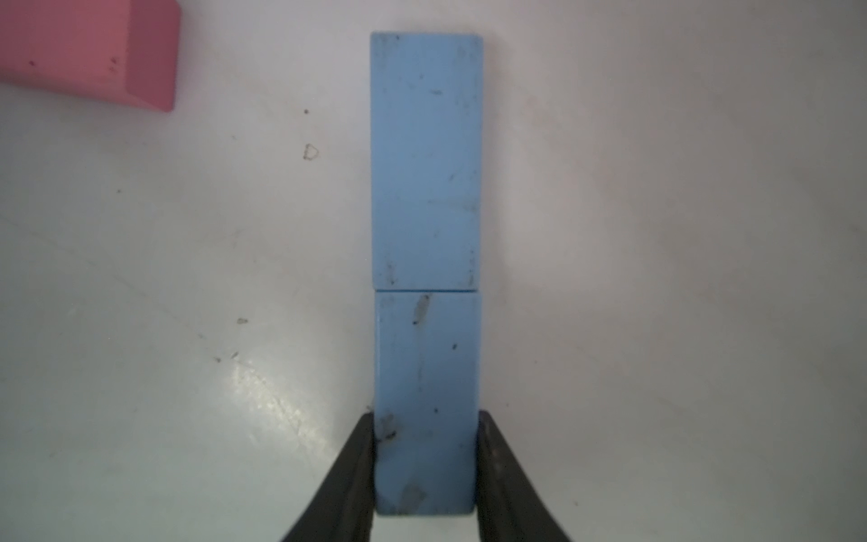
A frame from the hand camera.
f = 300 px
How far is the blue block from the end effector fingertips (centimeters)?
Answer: 1.9
